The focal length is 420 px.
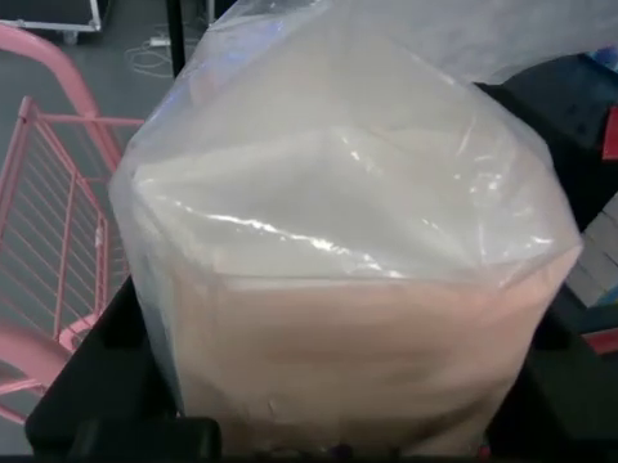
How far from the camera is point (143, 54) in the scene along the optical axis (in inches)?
87.72

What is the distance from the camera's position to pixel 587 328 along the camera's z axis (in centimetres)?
74.2

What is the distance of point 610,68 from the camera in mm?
393

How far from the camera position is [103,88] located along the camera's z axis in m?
1.95

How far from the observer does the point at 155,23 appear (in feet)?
8.13

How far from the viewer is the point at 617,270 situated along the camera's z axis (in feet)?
2.36

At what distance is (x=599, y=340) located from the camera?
2.427 feet
